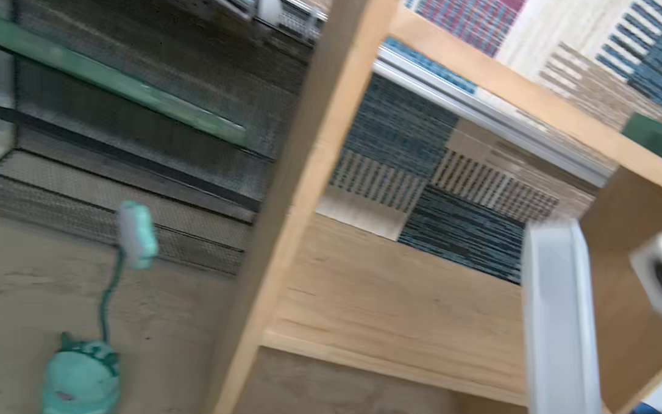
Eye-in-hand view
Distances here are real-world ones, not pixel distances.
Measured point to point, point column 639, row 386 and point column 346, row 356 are 12.1 inches apart.
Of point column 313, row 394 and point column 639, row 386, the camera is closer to point column 639, row 386.
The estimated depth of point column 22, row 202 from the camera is 24.0 inches.
